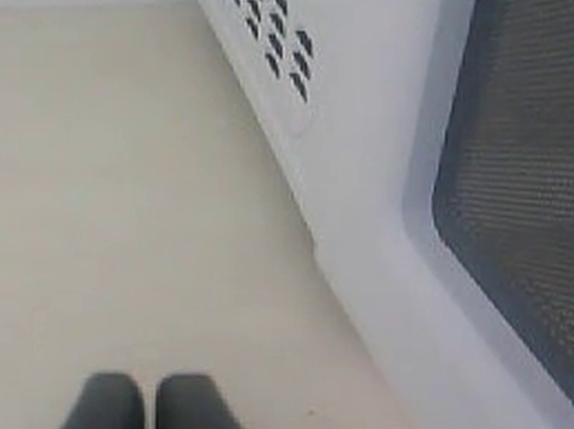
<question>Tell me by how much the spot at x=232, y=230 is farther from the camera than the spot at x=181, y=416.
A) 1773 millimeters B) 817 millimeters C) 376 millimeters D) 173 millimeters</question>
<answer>C</answer>
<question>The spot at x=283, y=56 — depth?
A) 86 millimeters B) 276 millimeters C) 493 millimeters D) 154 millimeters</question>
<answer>C</answer>
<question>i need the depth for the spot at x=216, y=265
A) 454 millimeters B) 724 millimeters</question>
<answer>A</answer>
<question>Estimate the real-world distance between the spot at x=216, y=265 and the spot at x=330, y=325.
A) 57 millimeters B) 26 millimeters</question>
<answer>A</answer>
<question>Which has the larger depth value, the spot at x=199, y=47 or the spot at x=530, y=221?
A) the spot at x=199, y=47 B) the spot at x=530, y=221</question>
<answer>A</answer>
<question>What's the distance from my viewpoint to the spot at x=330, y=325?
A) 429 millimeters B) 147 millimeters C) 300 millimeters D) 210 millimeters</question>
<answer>A</answer>
